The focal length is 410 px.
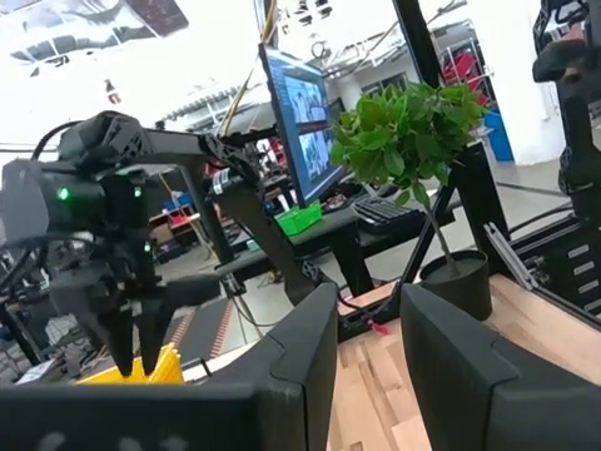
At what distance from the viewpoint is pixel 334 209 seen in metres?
1.353

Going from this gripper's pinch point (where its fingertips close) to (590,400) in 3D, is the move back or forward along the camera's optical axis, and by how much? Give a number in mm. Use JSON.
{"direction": "back", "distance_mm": 72}

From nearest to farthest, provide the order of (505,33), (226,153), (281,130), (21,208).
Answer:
(21,208) < (226,153) < (281,130) < (505,33)

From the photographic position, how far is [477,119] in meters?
0.589

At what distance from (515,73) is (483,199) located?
390.7cm

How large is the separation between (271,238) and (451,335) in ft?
2.162

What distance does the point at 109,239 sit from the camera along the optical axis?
40.8 cm

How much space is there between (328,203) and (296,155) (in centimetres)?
37.5

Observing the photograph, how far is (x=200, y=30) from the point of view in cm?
443.9

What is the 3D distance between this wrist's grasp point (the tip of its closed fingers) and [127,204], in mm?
375

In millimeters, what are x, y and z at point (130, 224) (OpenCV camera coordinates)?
(-172, -1, 428)

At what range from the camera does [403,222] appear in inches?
45.12

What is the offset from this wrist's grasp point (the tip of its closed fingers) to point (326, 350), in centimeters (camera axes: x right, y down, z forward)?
(-1.4, 0.4, -3.1)

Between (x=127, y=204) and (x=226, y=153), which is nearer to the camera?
(x=127, y=204)

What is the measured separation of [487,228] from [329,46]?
4.804 metres

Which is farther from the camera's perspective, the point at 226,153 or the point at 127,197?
the point at 226,153

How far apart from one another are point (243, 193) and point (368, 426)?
397 millimetres

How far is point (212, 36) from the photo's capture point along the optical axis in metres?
4.496

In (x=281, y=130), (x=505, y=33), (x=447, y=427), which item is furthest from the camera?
(x=505, y=33)

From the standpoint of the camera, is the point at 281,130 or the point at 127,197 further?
the point at 281,130

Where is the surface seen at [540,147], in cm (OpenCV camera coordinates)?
(250.9, -82.2, 404.2)

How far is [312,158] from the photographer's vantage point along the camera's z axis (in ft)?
4.122

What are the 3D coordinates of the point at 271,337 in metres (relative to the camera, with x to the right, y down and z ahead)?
(-0.005, 0.020, 0.073)

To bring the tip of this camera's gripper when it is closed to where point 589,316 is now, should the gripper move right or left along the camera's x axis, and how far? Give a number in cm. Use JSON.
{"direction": "right", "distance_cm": 41.3}

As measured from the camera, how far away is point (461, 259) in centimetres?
73.6

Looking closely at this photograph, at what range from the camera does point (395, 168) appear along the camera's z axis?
574mm

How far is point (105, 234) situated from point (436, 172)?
436 mm
